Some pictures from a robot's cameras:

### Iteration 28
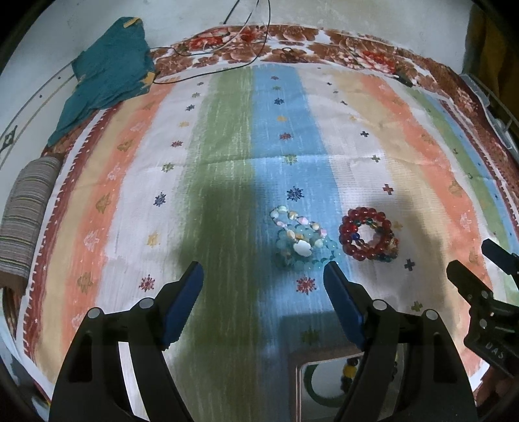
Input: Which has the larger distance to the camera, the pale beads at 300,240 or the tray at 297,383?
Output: The pale beads.
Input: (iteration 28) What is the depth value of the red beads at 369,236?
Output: 0.224 m.

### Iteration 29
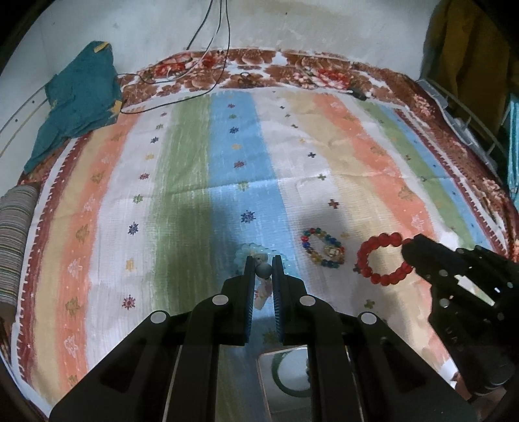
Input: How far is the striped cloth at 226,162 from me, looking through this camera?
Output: 0.361 m.
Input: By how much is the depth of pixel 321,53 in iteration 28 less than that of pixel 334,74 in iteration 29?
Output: 0.142 m.
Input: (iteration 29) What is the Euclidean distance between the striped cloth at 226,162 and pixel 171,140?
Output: 0.155 m.
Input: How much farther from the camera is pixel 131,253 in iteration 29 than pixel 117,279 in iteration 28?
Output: 0.047 m.
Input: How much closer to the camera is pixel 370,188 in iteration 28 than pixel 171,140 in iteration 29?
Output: 0.137 m.
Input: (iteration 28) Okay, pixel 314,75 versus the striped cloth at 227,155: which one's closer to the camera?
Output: The striped cloth at 227,155.
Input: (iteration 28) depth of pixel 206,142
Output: 0.309 m.
